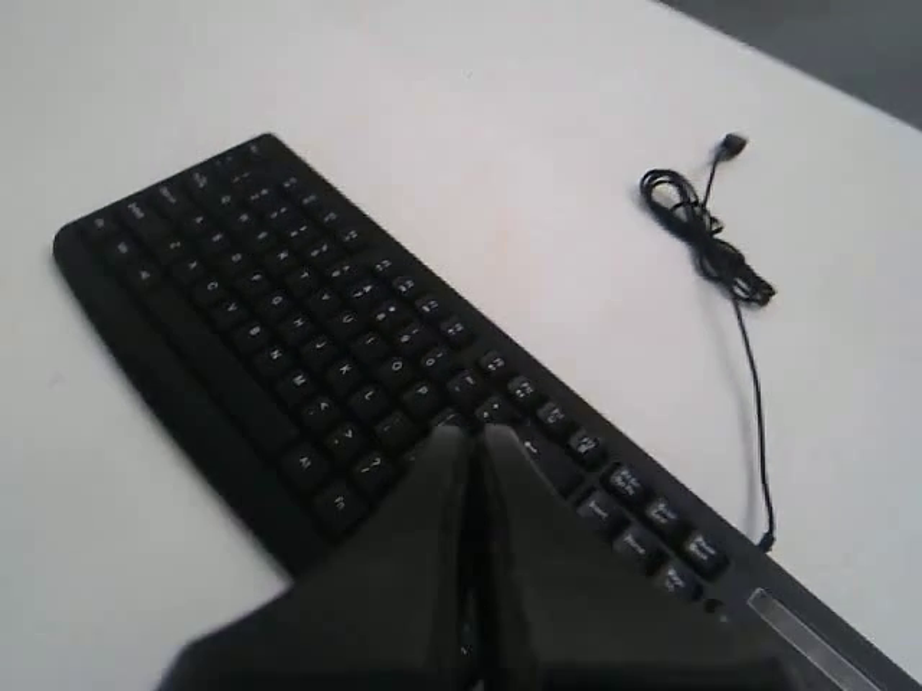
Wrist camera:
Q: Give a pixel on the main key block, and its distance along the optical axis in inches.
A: (x=261, y=287), 14.2 inches
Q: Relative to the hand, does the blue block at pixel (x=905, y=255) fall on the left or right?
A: no blue block in this image
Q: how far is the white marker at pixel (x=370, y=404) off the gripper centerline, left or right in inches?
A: no white marker in view
